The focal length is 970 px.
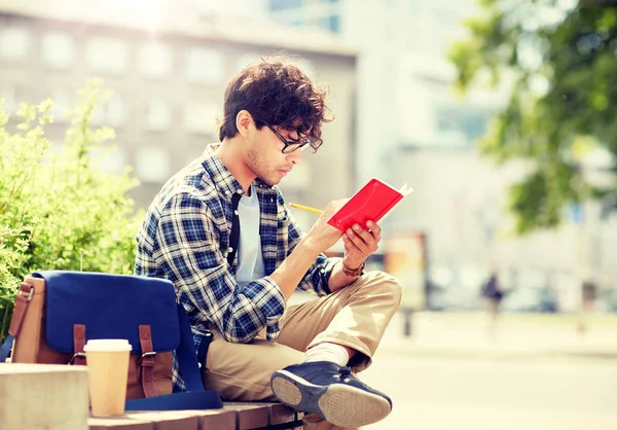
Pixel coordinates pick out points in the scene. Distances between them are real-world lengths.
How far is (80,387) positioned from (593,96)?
1432cm

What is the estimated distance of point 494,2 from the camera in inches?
677

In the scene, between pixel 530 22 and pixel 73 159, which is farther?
pixel 530 22

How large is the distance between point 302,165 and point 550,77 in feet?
129

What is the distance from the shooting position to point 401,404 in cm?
910

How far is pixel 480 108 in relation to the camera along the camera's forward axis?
256 feet

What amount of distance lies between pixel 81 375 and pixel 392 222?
6443 centimetres

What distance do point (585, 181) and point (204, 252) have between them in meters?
16.6

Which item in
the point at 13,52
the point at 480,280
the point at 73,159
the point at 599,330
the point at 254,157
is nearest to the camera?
the point at 254,157

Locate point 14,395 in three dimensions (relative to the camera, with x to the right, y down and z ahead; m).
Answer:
(-0.65, 0.40, 2.15)

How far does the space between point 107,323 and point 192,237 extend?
1.40 feet

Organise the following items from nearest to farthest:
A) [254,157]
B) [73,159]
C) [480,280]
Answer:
[254,157], [73,159], [480,280]

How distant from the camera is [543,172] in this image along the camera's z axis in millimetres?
18188

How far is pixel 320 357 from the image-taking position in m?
3.00

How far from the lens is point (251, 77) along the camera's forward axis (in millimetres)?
3398

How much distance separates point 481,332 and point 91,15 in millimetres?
30816

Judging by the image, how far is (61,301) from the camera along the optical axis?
2.69 meters

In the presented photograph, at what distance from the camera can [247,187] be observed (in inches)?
138

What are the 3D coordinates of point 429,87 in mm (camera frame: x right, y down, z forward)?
(8606, -9046, 69250)

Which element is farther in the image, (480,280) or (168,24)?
(480,280)

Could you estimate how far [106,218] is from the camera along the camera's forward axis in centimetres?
482

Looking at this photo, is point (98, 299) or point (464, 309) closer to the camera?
point (98, 299)

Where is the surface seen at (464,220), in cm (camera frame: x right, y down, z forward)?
(1061, 39, 6619)
